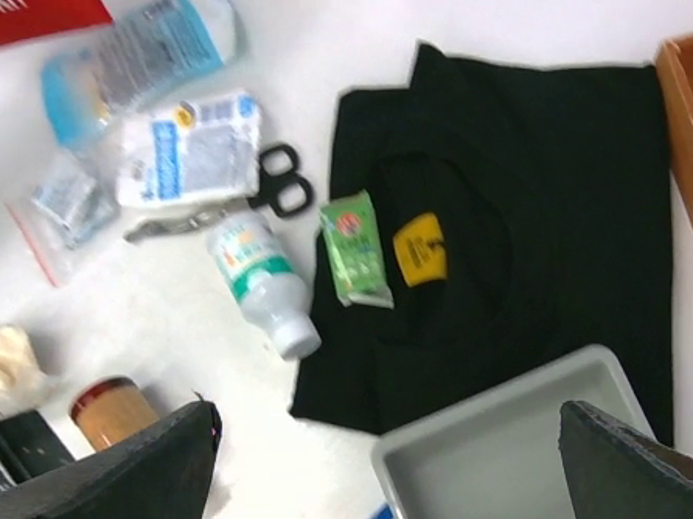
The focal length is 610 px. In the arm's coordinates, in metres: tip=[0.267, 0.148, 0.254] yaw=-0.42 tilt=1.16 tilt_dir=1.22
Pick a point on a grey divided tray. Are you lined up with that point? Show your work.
Grey divided tray: pixel (473, 474)
Spot straight below the gripper: (440, 469)
Offset right in the image ≈ 0.019 m
Offset up in the image ≈ -0.004 m
Image right, in the arm's axes = (cos(yaw), sin(yaw)) = (cos(-0.42), sin(-0.42)) = (0.913, -0.408)
Image up, in the arm's axes = (-sin(yaw), cos(yaw)) = (0.408, 0.913)
Move = offset right * image right + offset up * image up = 0.019 * (0.913, -0.408) + (-0.004) * (0.408, 0.913) = (0.016, -0.011) m
New position = tip + move = (0.267, 0.148) + (0.016, -0.011) = (0.283, 0.137) m
Length of the move = sqrt(0.016^2 + (-0.011)^2) = 0.019 m
Lined up (within 0.02 m)? 0.019 < 0.02, so yes
